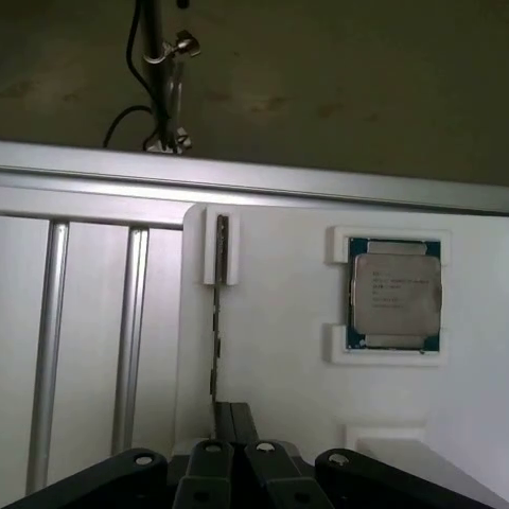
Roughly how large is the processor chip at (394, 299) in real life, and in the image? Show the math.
Real span ≈ 5.1 cm
Edges: (393, 349), (396, 240)
Apparent span = √((396 − 393)² + (349 − 240)²) = 109 px
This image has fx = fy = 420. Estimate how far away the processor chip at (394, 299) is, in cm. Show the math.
Depth = focal length × real span / apparent span = 420 × 5.1 / 109 = 19.7 cm
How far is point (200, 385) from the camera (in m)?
0.199
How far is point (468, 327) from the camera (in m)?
0.207
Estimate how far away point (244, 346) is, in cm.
20.0
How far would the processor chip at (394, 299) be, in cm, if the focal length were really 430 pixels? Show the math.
Depth = focal length × real span / apparent span = 430 × 5.1 / 109 = 20.1 cm
